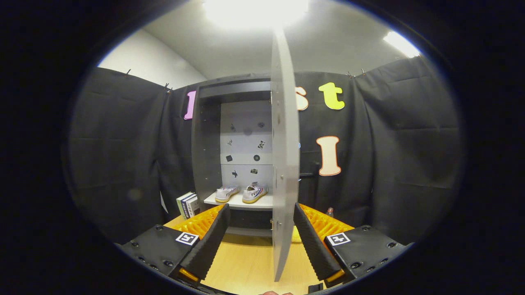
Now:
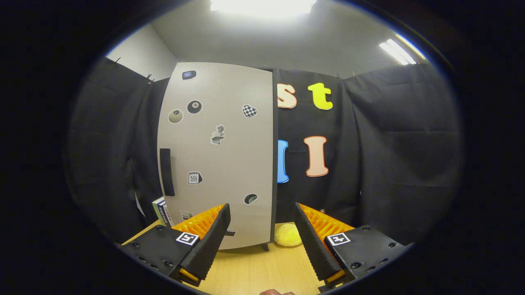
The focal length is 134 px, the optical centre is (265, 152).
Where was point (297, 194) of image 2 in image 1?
[312, 193]
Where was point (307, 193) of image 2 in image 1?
[320, 192]
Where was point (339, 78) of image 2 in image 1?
[350, 76]
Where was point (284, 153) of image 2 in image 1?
[298, 153]
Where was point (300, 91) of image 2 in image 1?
[310, 92]
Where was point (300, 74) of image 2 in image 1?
[310, 75]
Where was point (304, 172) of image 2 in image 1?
[317, 171]
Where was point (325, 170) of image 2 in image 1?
[338, 169]
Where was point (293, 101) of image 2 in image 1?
[304, 103]
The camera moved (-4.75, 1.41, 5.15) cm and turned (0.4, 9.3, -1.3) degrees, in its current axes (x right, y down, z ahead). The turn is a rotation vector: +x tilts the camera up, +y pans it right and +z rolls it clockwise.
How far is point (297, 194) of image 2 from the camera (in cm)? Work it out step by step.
In image 1: (312, 193)
Lens distortion: too large to triangulate
Depth ~ 83.1 cm
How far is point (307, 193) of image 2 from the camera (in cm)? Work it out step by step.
In image 1: (320, 192)
Lens distortion: too large to triangulate
Depth ~ 83.2 cm
